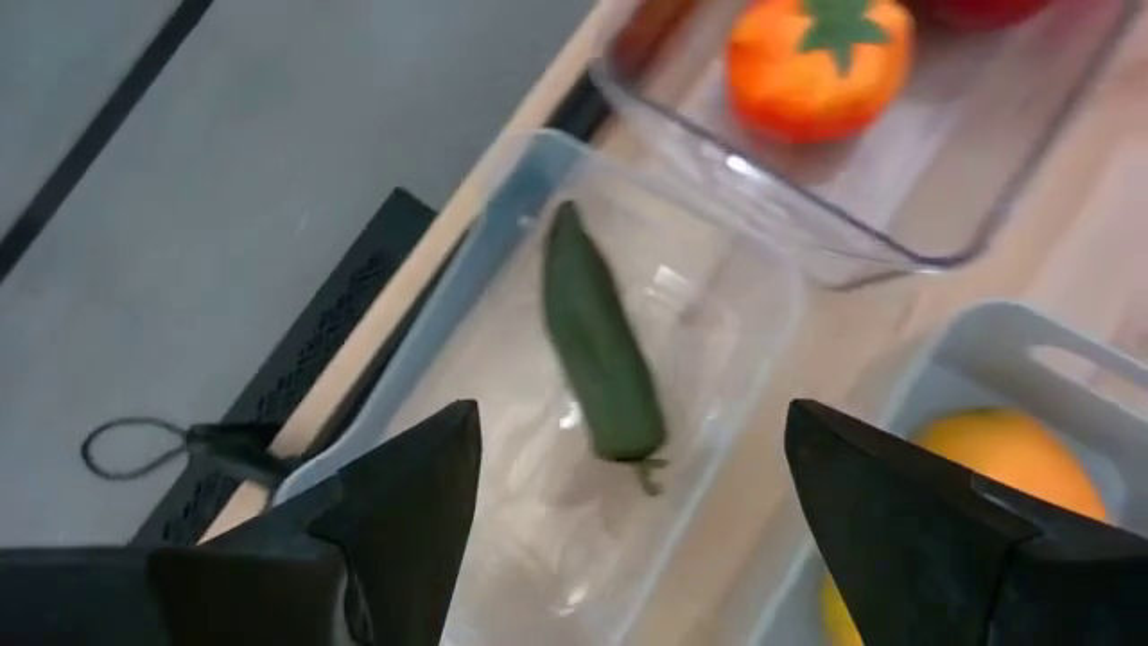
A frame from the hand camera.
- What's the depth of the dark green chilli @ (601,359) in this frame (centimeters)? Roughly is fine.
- Maybe 26 cm.
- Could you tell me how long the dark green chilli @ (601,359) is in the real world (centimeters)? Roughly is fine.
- Estimated 14 cm.
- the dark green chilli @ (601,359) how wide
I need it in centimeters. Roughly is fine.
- Roughly 4 cm.
